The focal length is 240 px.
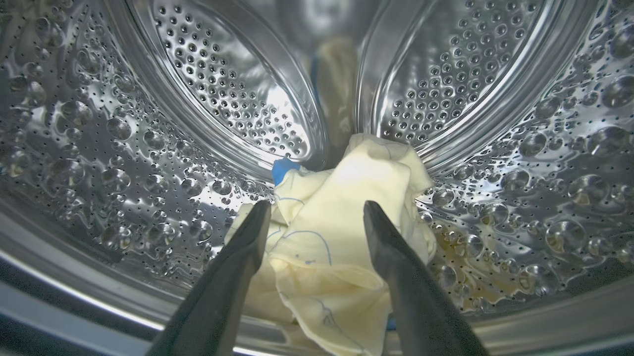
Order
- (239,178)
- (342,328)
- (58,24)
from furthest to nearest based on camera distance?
(239,178), (58,24), (342,328)

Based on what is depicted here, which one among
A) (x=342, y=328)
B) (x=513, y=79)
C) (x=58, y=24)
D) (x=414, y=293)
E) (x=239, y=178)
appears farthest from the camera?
(x=239, y=178)

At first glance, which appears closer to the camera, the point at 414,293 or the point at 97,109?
the point at 414,293

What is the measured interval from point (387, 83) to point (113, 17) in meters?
0.32

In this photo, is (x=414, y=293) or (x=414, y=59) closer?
(x=414, y=293)

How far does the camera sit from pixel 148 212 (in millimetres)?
250

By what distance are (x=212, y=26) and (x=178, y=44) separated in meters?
0.05

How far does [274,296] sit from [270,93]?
24.4 cm

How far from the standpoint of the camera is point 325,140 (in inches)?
14.04

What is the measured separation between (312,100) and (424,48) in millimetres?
147

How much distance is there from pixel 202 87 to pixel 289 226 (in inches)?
9.27

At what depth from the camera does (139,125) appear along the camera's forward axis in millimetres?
275

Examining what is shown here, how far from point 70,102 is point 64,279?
18.1 cm

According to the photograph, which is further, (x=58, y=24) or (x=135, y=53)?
(x=135, y=53)

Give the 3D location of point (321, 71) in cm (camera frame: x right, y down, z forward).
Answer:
(0.4, -12.1, 29.4)

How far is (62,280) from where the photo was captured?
0.388 ft

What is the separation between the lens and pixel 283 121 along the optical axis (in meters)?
0.35

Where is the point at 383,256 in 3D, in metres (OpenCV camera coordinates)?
(0.022, 0.029, 0.082)

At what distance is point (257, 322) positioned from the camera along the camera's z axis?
16.3 cm

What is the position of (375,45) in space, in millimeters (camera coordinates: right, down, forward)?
(66, -145, 279)

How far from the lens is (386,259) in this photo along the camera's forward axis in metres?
0.08

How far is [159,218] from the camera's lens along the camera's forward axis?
0.835 ft

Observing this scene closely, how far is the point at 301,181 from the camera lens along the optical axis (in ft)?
0.79
